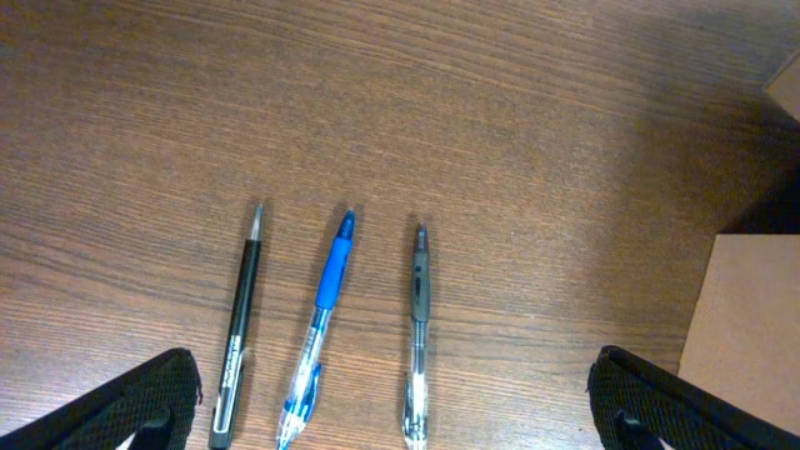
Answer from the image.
Question: Hand placement for shoving the blue pen at column 301, row 399 toward the gripper: right or left side of it, from the camera's view?
Answer: left

Question: A card covers exactly one half of the image, right or left. Which half must it be if the black pen at column 223, row 418 is showing?
Answer: right

Question: Between the grey pen at column 415, row 408 and the black pen at column 223, row 418, which would max() with key set to pixel x return, the grey pen at column 415, row 408 or the black pen at column 223, row 418?
Answer: the grey pen

